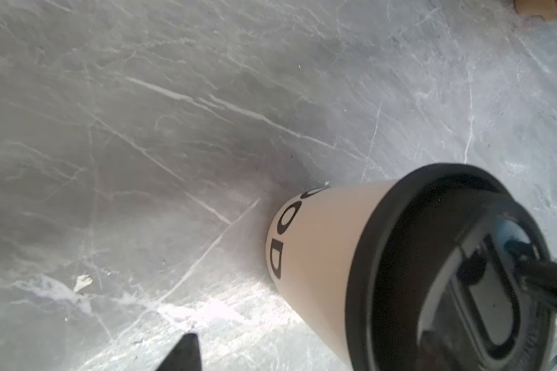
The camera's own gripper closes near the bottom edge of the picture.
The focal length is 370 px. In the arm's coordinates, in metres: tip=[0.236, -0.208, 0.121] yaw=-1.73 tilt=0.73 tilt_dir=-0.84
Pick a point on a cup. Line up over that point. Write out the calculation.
Cup: at (310, 254)
Where the gripper would land: (199, 263)
Offset right in the picture ≈ 0.030 m
Offset up in the picture ≈ 0.012 m
Picture right, in the arm's axes = (cos(yaw), sin(yaw)) = (cos(-1.73), sin(-1.73)) = (-0.159, -0.987)
Picture up, in the arm's axes = (-sin(yaw), cos(yaw)) = (0.987, -0.159)
Move = offset right × picture right + offset up × picture up = 0.030 × (-0.159, -0.987) + 0.012 × (0.987, -0.159) = (0.007, -0.032) m
New position = tip + move = (0.236, -0.208) + (0.007, -0.032) = (0.243, -0.240) m
Length of the move = √(0.007² + (-0.032)²) = 0.033 m
Lined up before the move (within 0.02 m)? 0.033 ≥ 0.02, so no
